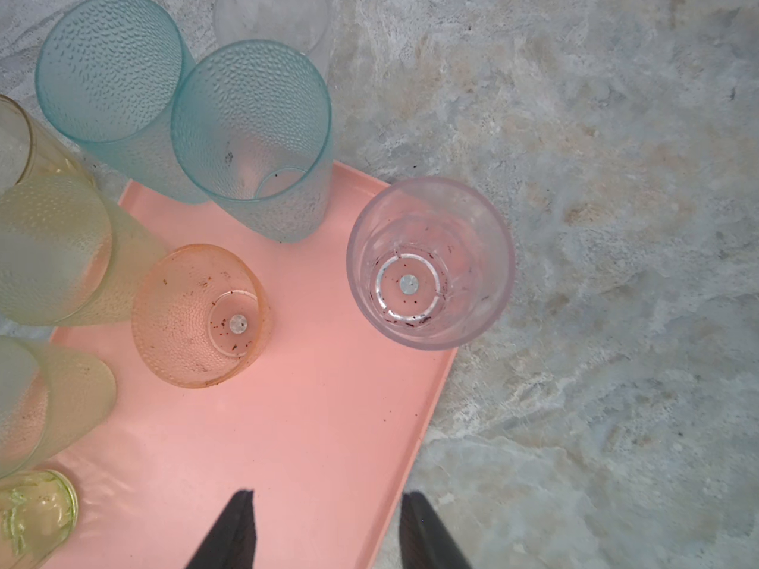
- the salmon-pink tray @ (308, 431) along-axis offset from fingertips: 147 mm
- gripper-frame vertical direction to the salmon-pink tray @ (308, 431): down
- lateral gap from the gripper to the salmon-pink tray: left: 11 mm
